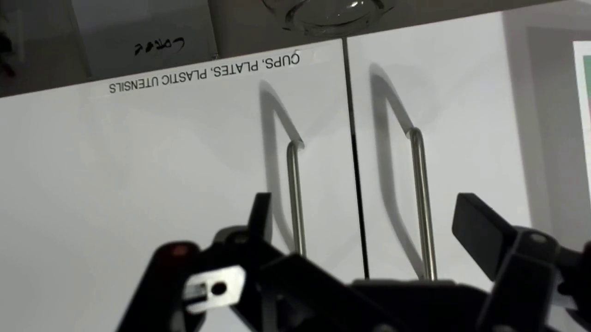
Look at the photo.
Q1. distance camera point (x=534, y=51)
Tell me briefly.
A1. The distance between the lens and point (x=534, y=51) is 23.0 centimetres.

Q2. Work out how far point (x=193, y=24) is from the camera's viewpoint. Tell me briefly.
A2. The estimated depth of point (x=193, y=24) from the camera is 60.0 centimetres.

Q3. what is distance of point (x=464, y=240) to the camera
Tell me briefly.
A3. The range from the camera to point (x=464, y=240) is 15.0 centimetres.

